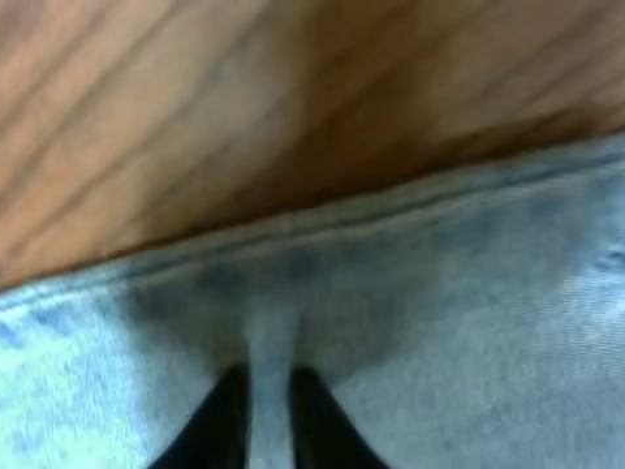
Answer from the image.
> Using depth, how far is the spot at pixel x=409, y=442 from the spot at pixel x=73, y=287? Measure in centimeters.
My estimate is 8.3 centimeters.
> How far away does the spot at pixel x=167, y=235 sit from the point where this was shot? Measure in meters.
Estimated at 0.082 meters.
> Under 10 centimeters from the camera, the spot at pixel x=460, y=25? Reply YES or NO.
YES
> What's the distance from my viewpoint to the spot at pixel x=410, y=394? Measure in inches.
Somewhere near 3.7 inches.
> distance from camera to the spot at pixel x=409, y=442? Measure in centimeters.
Depth: 9.9 centimeters.
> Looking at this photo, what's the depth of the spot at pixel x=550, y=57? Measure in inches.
I'd estimate 2.6 inches.
